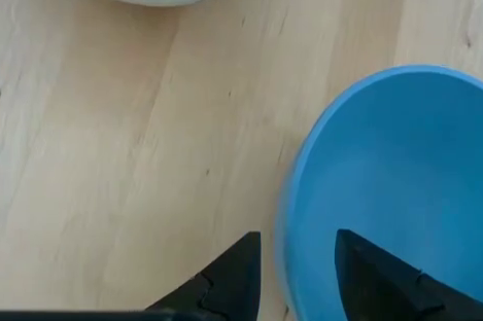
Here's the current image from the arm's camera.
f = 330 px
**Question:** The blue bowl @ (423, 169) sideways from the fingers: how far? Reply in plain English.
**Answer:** The TCP must translate sideways to align with the blue bowl, by 8.9 cm to the right.

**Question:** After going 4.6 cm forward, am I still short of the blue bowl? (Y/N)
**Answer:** Y

